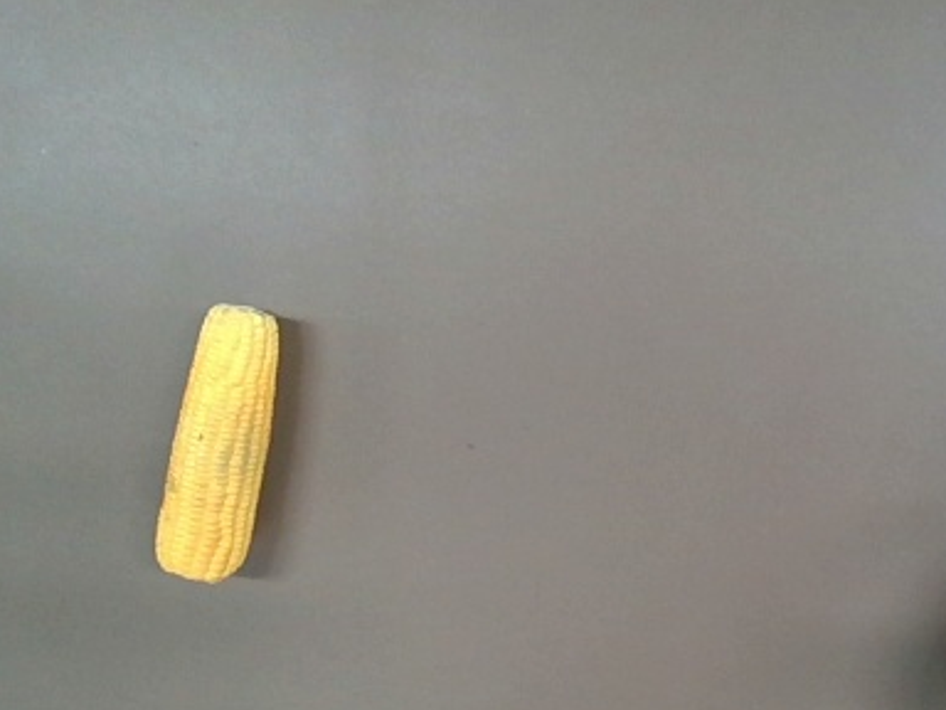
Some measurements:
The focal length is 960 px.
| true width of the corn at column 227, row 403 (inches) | 1.8 |
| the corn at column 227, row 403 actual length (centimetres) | 15.1 |
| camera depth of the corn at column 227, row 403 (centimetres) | 50.3 |
